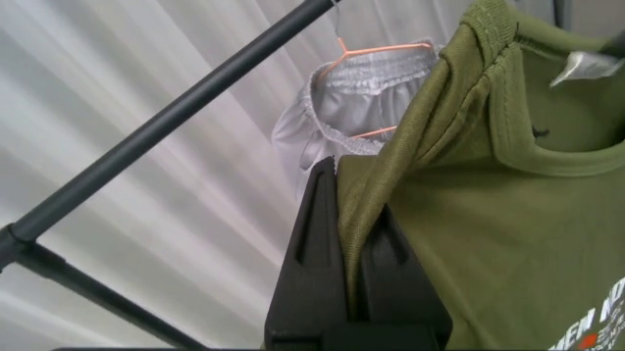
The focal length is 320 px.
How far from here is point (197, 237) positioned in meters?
1.098

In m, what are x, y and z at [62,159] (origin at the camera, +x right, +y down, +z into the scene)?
(-0.651, -0.042, 0.814)

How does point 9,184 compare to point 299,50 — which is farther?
point 299,50

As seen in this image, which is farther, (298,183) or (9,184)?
(9,184)

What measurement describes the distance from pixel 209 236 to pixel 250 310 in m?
0.420

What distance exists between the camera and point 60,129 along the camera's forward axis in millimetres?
795

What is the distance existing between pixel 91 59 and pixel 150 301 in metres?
0.758

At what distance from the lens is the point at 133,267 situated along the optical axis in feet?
3.311

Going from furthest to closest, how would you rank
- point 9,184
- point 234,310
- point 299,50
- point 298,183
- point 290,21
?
point 234,310
point 299,50
point 9,184
point 298,183
point 290,21

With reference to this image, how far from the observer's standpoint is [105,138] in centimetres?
85.3

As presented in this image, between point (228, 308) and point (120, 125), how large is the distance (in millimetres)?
811

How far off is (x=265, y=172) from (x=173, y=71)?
43.5cm

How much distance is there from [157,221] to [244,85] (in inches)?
20.31

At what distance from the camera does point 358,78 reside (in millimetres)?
461

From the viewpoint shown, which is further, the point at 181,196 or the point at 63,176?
the point at 181,196

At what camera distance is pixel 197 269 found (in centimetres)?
114.1

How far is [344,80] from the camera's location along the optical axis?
471 millimetres

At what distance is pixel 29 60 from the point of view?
0.733m

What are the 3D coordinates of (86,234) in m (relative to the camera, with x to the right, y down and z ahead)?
(-0.656, 0.173, 0.910)

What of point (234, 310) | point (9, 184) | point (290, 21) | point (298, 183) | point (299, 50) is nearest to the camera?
point (290, 21)

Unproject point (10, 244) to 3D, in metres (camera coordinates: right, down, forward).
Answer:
(-0.286, 0.066, 0.295)

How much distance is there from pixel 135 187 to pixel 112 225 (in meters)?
0.139

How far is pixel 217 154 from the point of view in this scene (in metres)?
1.031
